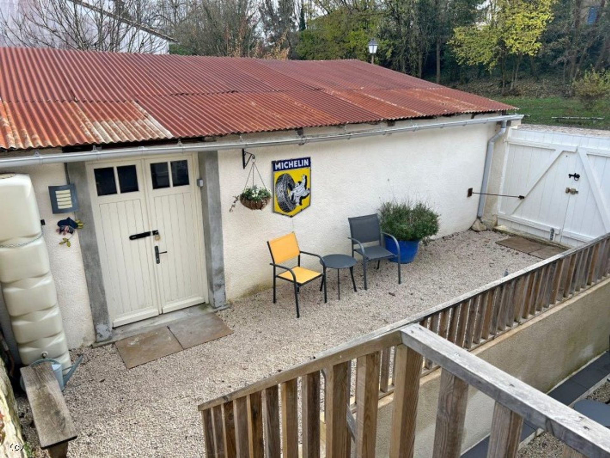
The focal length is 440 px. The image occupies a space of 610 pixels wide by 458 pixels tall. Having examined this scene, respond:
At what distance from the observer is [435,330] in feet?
12.4

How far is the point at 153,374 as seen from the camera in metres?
4.77

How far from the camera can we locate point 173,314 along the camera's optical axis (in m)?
5.95

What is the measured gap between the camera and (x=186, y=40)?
64.5 feet

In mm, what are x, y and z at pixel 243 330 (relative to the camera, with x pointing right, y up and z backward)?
(-788, -1297, -5602)

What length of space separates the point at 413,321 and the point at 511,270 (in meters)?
4.73

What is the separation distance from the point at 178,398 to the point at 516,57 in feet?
76.0

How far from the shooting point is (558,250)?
321 inches

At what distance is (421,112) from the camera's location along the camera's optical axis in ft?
24.2

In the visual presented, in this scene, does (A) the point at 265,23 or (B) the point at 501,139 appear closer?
(B) the point at 501,139

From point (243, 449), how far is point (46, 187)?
3661 millimetres

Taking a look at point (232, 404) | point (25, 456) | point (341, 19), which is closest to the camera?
point (232, 404)

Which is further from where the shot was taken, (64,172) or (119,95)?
(119,95)

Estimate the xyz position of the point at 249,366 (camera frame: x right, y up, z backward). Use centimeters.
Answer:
(-62, -154, -490)

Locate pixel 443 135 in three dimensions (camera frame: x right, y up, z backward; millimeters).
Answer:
(2549, 1723, -8070)

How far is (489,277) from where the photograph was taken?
23.3ft

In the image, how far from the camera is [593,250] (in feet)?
16.6

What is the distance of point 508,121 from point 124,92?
7021 mm

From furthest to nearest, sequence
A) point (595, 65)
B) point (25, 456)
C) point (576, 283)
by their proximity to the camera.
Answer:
point (595, 65) → point (576, 283) → point (25, 456)

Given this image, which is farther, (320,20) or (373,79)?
(320,20)

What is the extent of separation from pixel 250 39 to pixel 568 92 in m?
14.5

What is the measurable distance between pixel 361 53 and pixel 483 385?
23.9 meters

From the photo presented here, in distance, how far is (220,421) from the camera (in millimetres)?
2643
